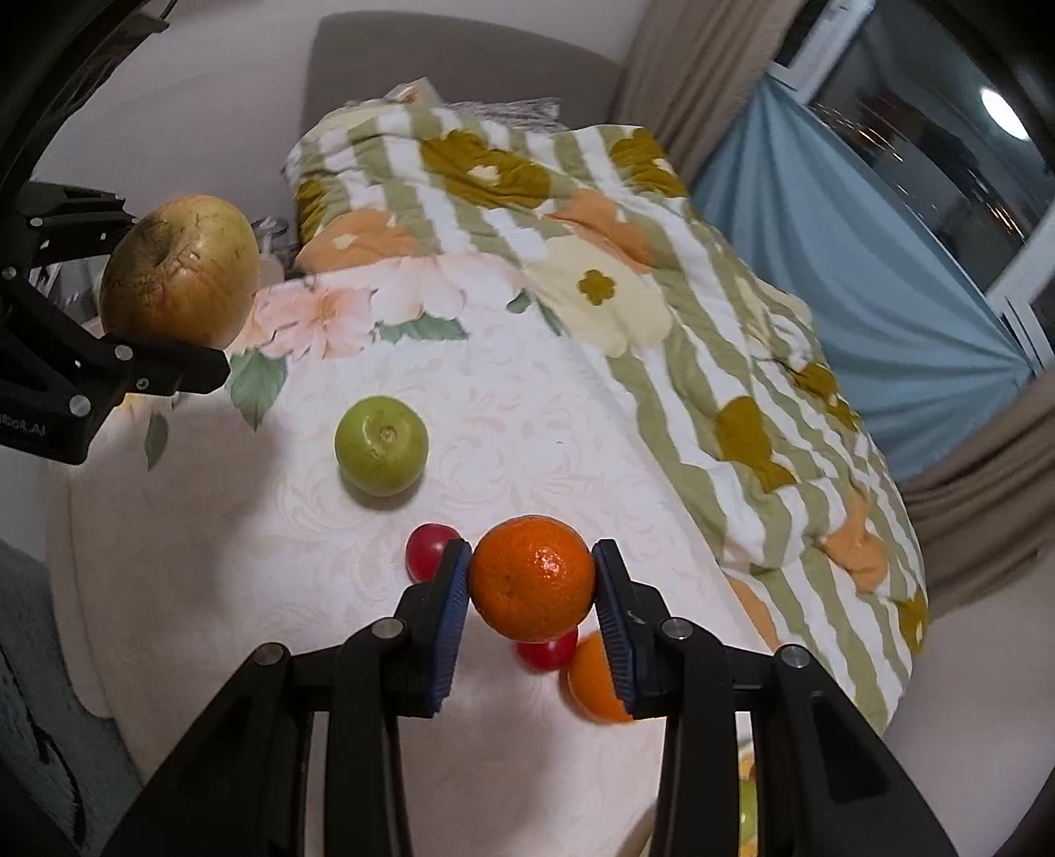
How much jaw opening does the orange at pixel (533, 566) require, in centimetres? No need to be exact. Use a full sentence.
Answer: The orange at pixel (533, 566) has a width of 3 centimetres.
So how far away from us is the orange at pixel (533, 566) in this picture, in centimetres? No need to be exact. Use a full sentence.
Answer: The orange at pixel (533, 566) sits 10 centimetres from the camera.
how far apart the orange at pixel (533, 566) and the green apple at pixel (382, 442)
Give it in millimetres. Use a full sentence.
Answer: distance from the orange at pixel (533, 566) to the green apple at pixel (382, 442) is roughly 121 millimetres
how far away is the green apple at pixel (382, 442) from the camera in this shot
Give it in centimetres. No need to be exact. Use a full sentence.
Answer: Measured from the camera, the green apple at pixel (382, 442) is 19 centimetres away.
